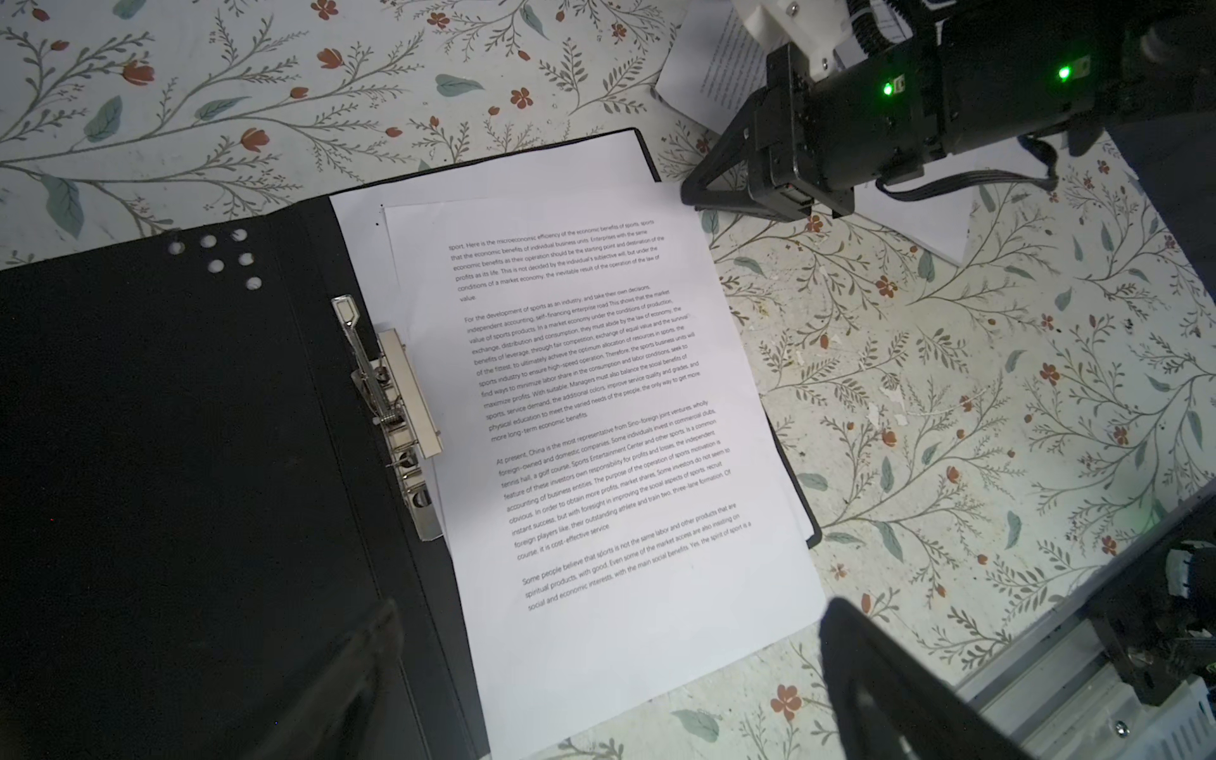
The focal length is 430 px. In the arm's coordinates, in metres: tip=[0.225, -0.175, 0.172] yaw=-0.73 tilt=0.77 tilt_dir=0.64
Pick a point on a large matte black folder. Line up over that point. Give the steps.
Large matte black folder: at (213, 544)
Spot straight below the gripper: (550, 557)
Offset right in the image ≈ -0.168 m
Offset up in the image ≈ 0.009 m
Image right, in the arm's axes = (cos(yaw), sin(yaw)) = (cos(-0.73), sin(-0.73)) = (0.745, -0.667)
Image up, in the arm's axes = (-sin(yaw), cos(yaw)) = (0.667, 0.745)
Move = offset right × image right + offset up × image up = -0.168 × (0.745, -0.667) + 0.009 × (0.667, 0.745) = (-0.119, 0.119) m
Goal = tip + move = (0.225, -0.175) + (-0.119, 0.119) = (0.106, -0.056) m
Distance to move = √((-0.119)² + 0.119²) = 0.168 m
Lined up before moving (within 0.02 m)? 0.168 ≥ 0.02, so no
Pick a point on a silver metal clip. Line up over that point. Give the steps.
Silver metal clip: at (386, 381)
Spot straight below the gripper: (550, 557)
Offset right in the image ≈ -0.095 m
Offset up in the image ≈ 0.090 m
Image right, in the arm's axes = (cos(yaw), sin(yaw)) = (cos(-0.73), sin(-0.73)) = (0.745, -0.667)
Image up, in the arm's axes = (-sin(yaw), cos(yaw)) = (0.667, 0.745)
Move = offset right × image right + offset up × image up = -0.095 × (0.745, -0.667) + 0.090 × (0.667, 0.745) = (-0.011, 0.130) m
Goal = tip + move = (0.225, -0.175) + (-0.011, 0.130) = (0.214, -0.045) m
Distance to move = √((-0.011)² + 0.130²) = 0.130 m
Lined up before moving (within 0.02 m)? 0.130 ≥ 0.02, so no
